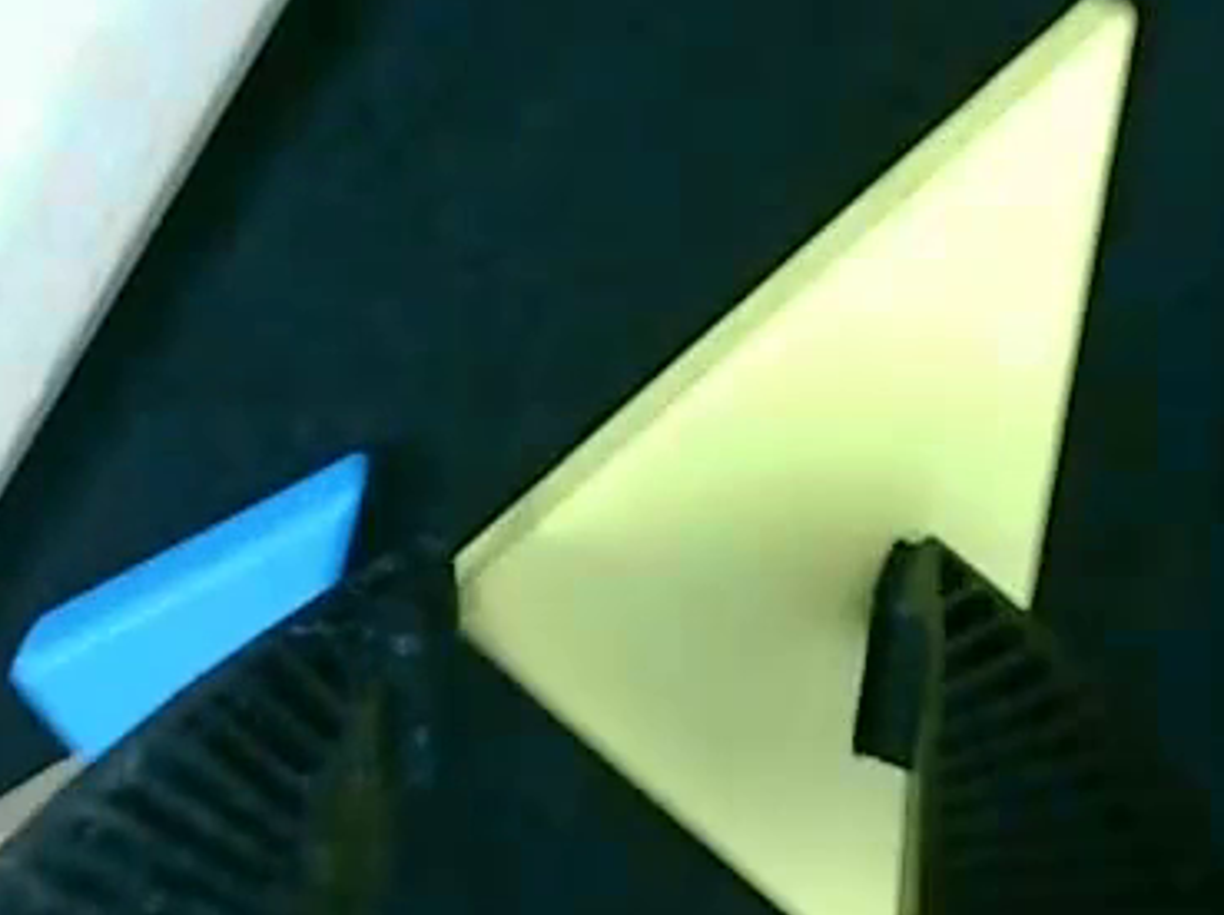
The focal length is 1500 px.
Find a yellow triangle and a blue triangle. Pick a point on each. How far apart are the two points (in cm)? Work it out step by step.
Yellow triangle: pixel (675, 591), depth: about 13.4 cm
Blue triangle: pixel (104, 658), depth: about 13.0 cm
Difference across the image: about 5.0 cm
Depth difference = 13.4 - 13.0 = 0.4 cm
Total distance = sqrt(difference across the image^2 + depth difference^2) = sqrt(5.0^2 + 0.4^2) = 5.0 cm
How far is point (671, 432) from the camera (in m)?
0.128
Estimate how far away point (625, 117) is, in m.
0.116
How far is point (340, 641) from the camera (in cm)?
11.4
